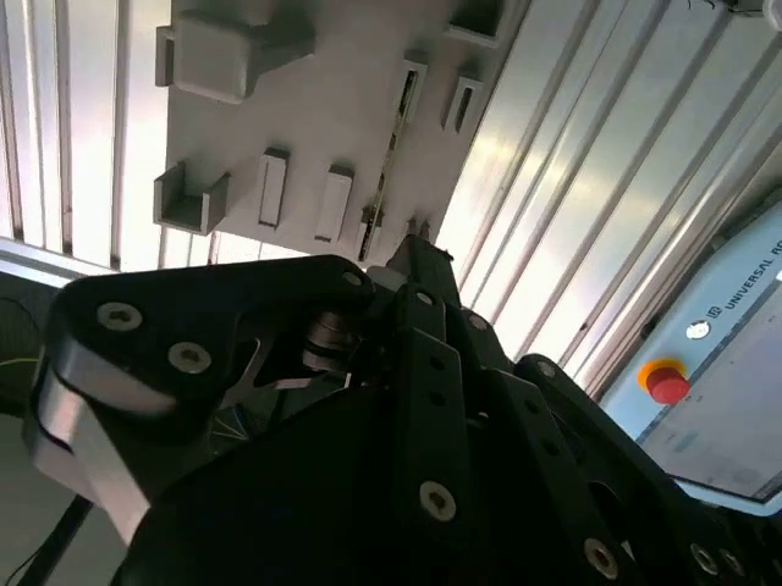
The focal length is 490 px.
grip width for the red button: 3.0 centimetres
